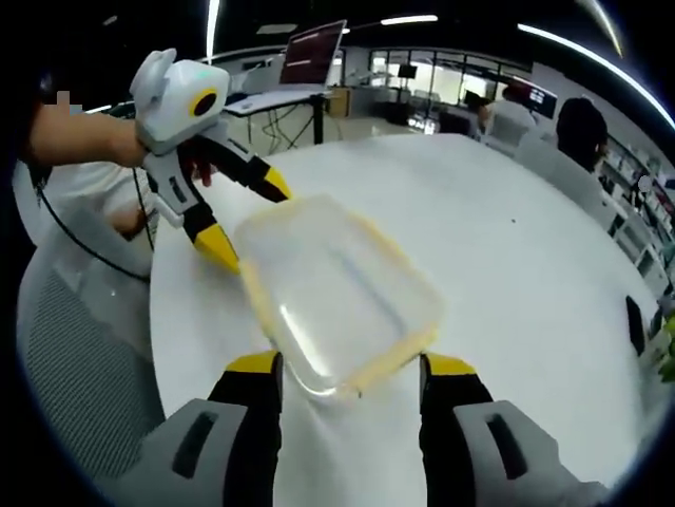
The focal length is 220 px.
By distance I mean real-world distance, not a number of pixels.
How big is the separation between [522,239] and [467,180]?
213 mm

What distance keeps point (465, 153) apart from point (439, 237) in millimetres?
537

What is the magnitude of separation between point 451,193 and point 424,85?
16.159ft

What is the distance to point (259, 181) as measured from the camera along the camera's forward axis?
20.3 centimetres

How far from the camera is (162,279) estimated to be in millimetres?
225

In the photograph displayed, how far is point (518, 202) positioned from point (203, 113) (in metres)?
0.596

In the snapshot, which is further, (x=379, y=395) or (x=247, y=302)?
(x=247, y=302)

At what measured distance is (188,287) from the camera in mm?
219

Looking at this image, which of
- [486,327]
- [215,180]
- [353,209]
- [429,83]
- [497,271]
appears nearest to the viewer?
[486,327]

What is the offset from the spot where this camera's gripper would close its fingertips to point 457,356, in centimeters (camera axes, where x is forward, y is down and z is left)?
(4.8, 3.8, -9.2)

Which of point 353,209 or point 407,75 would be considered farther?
point 407,75

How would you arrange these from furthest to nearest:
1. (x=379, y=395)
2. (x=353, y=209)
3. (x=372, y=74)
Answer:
(x=372, y=74) → (x=353, y=209) → (x=379, y=395)

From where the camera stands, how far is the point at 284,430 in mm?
130

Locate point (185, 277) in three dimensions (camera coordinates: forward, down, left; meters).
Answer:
(0.230, 0.026, 0.204)

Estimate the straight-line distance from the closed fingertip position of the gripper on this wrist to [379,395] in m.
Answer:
0.065

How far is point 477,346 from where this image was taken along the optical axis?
18.1 cm

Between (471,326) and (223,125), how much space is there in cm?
32.2

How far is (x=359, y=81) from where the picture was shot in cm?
397.4

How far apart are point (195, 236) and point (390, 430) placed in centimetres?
21.1

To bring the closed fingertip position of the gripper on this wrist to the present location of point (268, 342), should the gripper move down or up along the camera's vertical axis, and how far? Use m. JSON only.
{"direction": "down", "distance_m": 0.023}

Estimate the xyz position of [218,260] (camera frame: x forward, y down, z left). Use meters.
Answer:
(0.155, 0.003, 0.099)

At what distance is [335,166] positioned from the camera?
0.451m

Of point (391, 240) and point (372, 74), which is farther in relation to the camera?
point (372, 74)

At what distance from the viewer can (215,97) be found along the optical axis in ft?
0.401

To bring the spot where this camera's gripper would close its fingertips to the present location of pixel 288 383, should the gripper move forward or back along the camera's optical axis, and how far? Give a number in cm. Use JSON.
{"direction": "forward", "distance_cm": 3.3}

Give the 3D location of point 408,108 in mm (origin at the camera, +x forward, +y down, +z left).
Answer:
(3902, -3179, -1340)

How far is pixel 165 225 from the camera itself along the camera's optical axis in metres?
0.308
